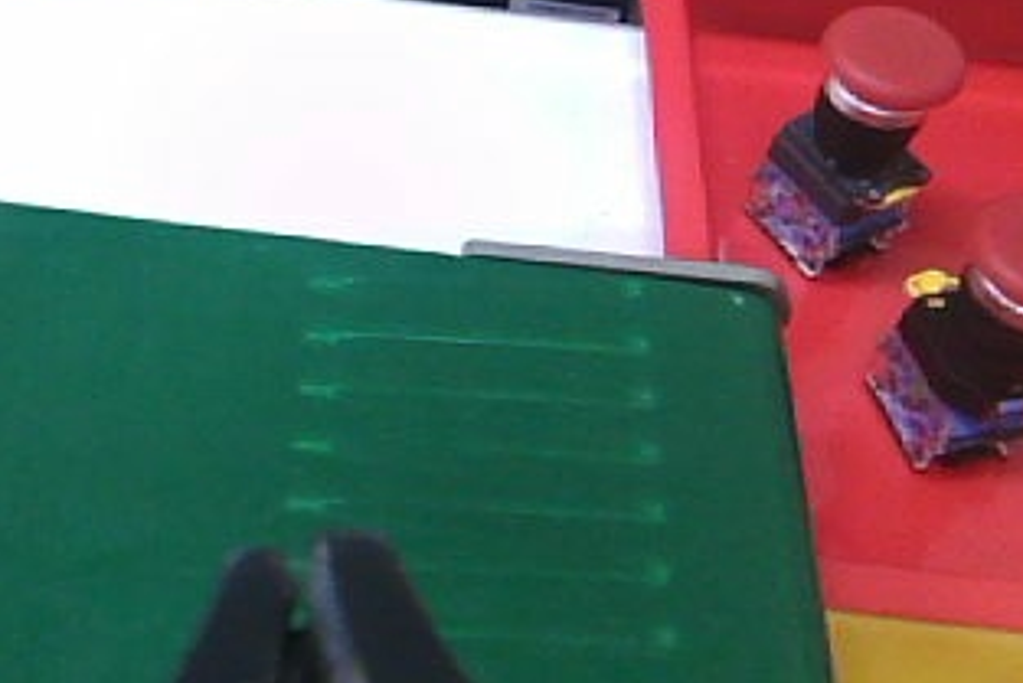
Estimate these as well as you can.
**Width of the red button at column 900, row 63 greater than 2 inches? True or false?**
False

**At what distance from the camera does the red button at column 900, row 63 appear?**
The red button at column 900, row 63 sits about 16.9 inches away.

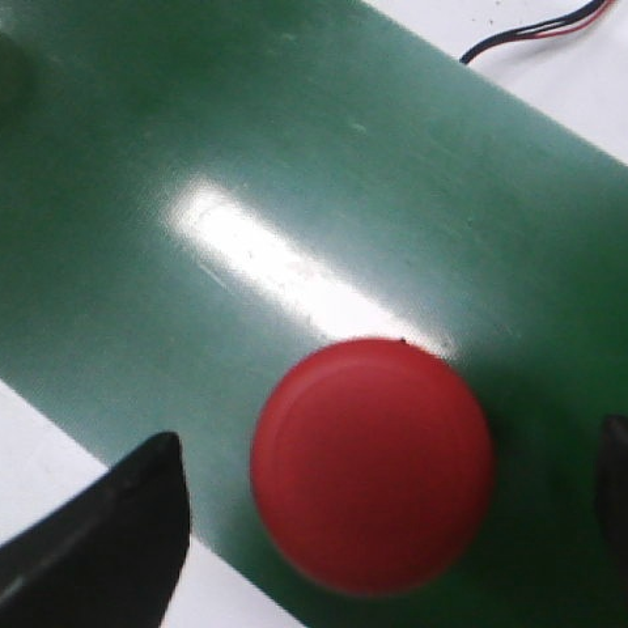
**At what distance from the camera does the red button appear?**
The red button sits about 4.4 inches away.

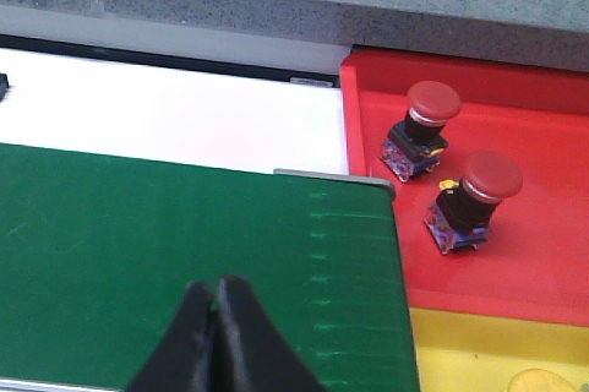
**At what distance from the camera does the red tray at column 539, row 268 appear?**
The red tray at column 539, row 268 sits about 16.9 inches away.

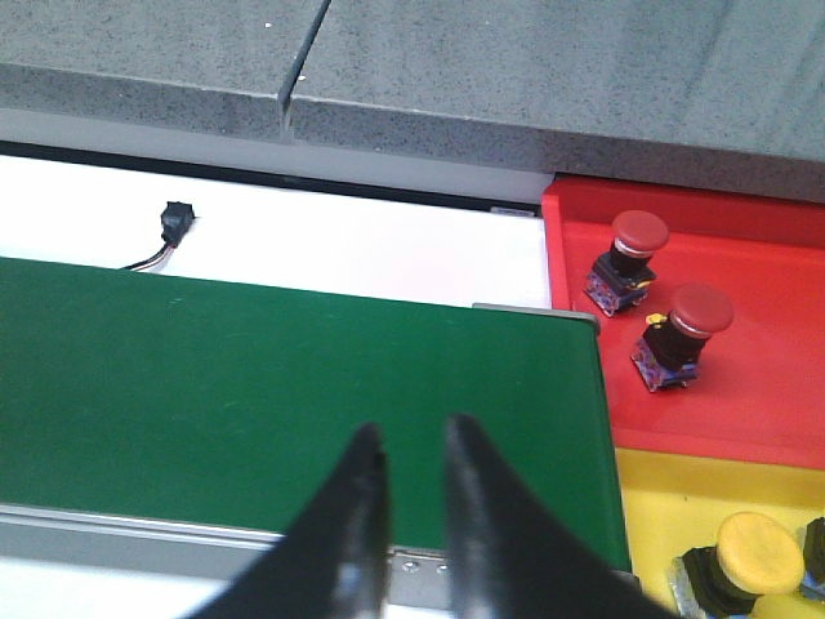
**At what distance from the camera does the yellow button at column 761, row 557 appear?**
The yellow button at column 761, row 557 sits about 11.5 inches away.

